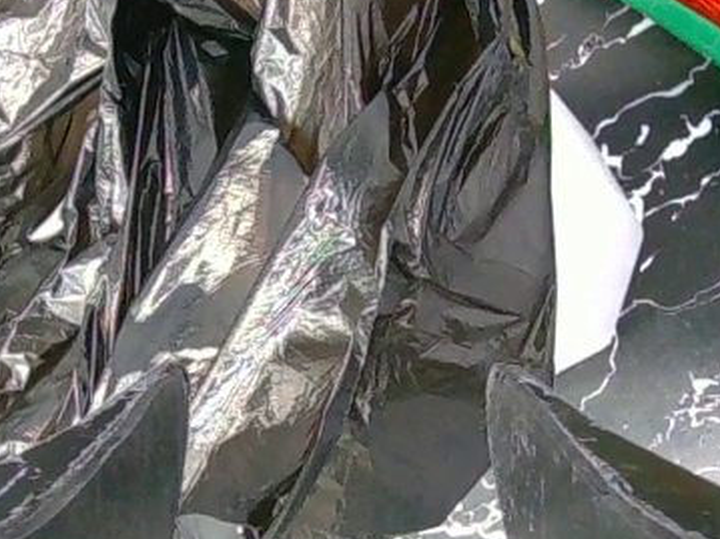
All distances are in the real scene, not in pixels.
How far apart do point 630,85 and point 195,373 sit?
32.8cm

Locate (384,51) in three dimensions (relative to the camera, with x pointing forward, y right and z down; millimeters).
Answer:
(176, 5, -49)

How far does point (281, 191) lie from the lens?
0.632ft

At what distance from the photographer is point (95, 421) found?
11.0cm

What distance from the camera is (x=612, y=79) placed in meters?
0.43

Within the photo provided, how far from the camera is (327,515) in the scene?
0.20 metres

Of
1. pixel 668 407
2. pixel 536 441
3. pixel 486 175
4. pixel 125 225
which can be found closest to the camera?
pixel 536 441

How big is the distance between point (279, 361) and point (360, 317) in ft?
0.07

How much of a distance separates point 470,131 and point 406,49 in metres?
0.03

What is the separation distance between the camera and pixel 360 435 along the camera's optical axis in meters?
0.17

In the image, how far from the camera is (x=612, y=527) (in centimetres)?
7.8

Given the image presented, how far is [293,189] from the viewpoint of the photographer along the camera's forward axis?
0.624 ft

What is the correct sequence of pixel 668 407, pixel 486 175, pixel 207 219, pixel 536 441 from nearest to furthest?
pixel 536 441 → pixel 486 175 → pixel 207 219 → pixel 668 407

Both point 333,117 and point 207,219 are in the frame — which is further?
point 207,219

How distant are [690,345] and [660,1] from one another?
0.17 meters

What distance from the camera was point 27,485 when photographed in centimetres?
8.7

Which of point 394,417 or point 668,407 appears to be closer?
point 394,417

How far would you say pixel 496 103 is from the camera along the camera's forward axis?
0.17m

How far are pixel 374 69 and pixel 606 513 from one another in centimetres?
11.7

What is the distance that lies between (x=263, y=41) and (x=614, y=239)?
0.902 ft

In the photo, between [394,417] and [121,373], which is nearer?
[394,417]

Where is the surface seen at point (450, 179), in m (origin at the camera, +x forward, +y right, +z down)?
(0.161, 0.018, -0.018)

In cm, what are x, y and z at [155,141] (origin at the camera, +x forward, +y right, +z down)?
(23.0, -6.0, -3.7)
